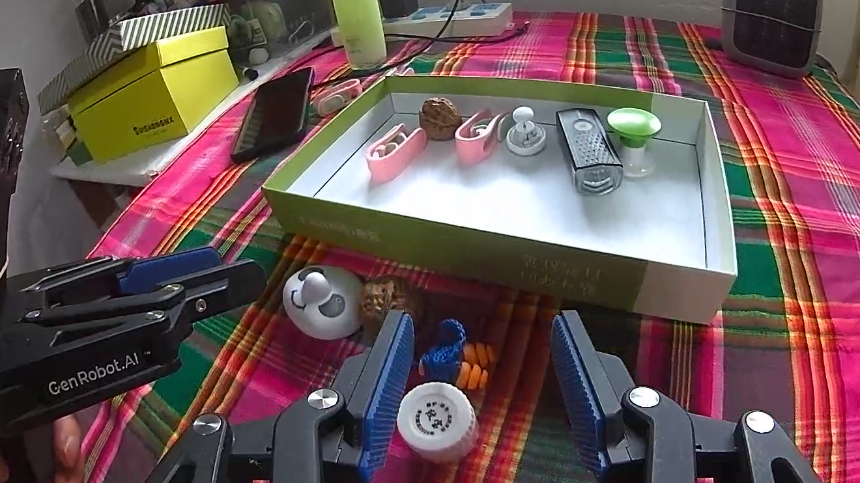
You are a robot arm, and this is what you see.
Prompt: Seen through the front of a slide of this image, which side holds the plaid cloth located at column 805, row 335, left or right?
Response: right

Prompt: Of the left or right border of the picture, which does the plaid cloth located at column 805, row 335 sit nearer to?
Response: right

Prompt: If the true camera distance of the white round cap located at column 436, row 414 were mistakenly recorded as the distance of the walnut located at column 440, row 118, would the recorded value for the walnut be too low or too high?
Response: too low

